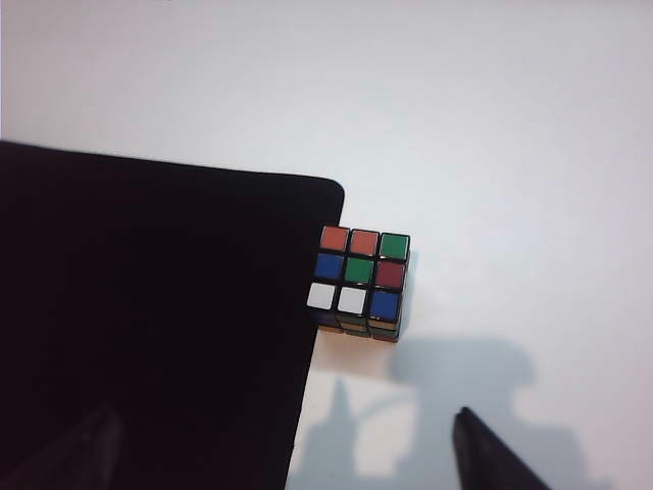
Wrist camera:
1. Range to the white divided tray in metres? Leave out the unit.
not found
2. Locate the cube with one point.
(x=359, y=279)
